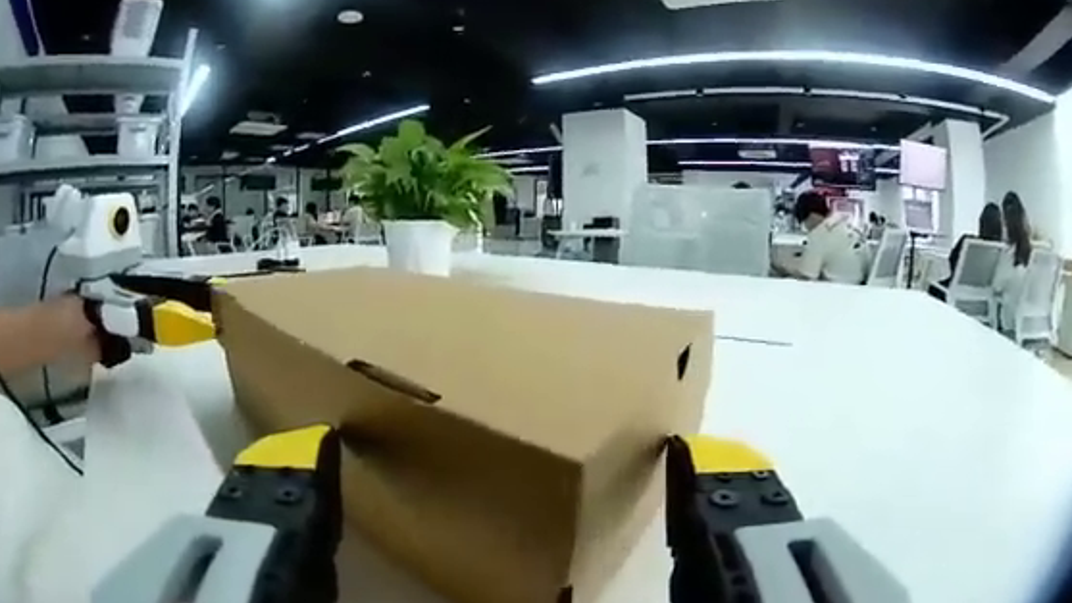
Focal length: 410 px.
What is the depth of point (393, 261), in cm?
86.4
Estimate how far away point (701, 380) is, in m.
0.158
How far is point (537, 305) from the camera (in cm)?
20.0
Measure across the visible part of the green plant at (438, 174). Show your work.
Physical span: about 36.0 cm
Edges: (345, 165), (508, 181)
Span in pixels = sqrt((508 - 345)^2 + (181 - 165)^2) = 164 px
